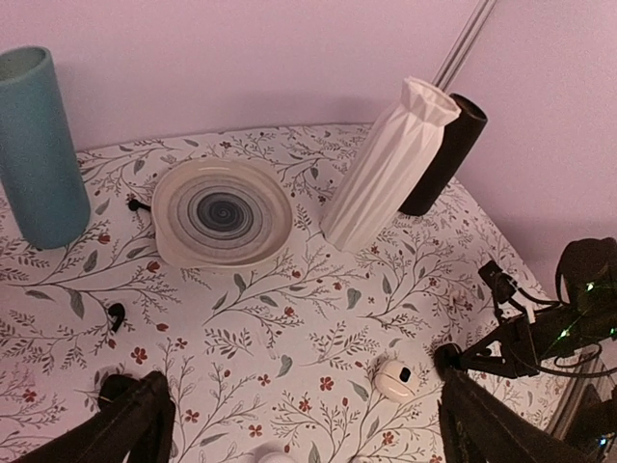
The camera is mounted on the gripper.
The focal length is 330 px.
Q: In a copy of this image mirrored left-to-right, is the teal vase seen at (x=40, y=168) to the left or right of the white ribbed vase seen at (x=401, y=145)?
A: right
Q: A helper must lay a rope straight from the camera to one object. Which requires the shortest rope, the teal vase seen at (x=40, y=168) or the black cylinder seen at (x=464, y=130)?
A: the teal vase
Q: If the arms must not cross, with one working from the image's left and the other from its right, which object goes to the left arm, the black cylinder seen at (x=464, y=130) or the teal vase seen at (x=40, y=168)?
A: the teal vase
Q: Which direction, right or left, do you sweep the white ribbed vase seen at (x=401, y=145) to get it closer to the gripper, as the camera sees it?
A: left
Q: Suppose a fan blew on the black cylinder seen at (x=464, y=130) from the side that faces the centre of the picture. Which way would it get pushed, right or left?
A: right
